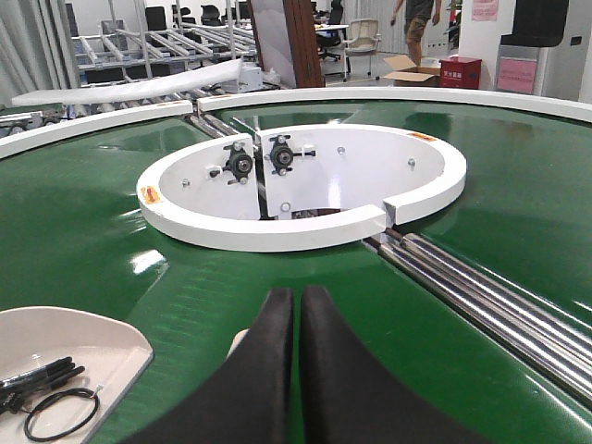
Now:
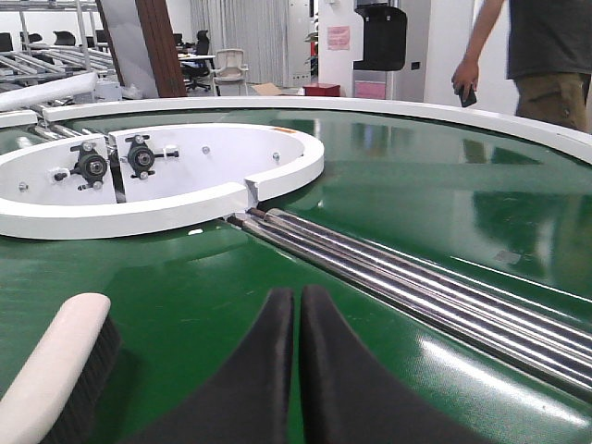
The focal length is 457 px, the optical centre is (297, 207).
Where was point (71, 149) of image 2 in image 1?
[224, 148]
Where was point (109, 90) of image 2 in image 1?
[252, 76]
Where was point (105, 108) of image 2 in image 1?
[250, 99]
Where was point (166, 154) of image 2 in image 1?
[303, 153]
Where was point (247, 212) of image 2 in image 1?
[383, 232]
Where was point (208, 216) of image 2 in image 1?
[348, 239]
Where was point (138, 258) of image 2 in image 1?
[286, 277]
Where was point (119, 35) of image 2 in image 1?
[263, 20]
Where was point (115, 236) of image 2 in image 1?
[266, 251]
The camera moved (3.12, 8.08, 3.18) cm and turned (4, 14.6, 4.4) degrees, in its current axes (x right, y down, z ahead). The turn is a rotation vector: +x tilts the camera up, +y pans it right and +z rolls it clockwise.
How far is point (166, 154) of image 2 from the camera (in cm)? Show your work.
Same point in image 1: (303, 153)
Lens distortion: small
Corrected for the turn = (303, 153) rotated by (-4, -14.6, -4.4) degrees = (182, 188)
Parallax in y = 188 − 154 = 34 px
Pixels from centre = 188 − 207 = -19 px
Depth = (focal length × move down − pixels from centre × move ahead) ÷ parallax = (457 × 8.08 − (-19) × 3.18) ÷ 34 = (3692.56 − (-60.42)) ÷ 34 = 3752.98 ÷ 34 = 110.4 cm
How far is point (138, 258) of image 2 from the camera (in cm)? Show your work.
Same point in image 1: (286, 277)
Lens distortion: small
Corrected for the turn = (286, 277) rotated by (-4, -14.6, -4.4) degrees = (172, 319)
Parallax in y = 319 − 258 = 61 px
Pixels from centre = 319 − 207 = 112 px
Depth = (focal length × move down − pixels from centre × move ahead) ÷ parallax = (457 × 8.08 − 112 × 3.18) ÷ 61 = (3692.56 − 356.16) ÷ 61 = 3336.4 ÷ 61 = 54.7 cm
